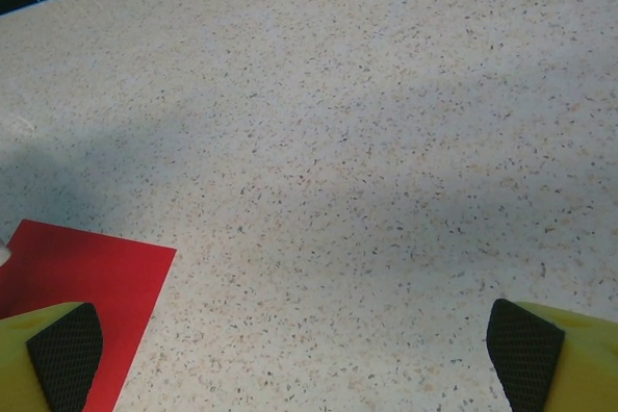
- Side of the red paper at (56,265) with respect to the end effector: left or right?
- left
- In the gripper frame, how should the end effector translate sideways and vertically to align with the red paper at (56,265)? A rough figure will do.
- left 0.20 m; down 0.15 m
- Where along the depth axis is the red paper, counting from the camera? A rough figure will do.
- 0.34 m
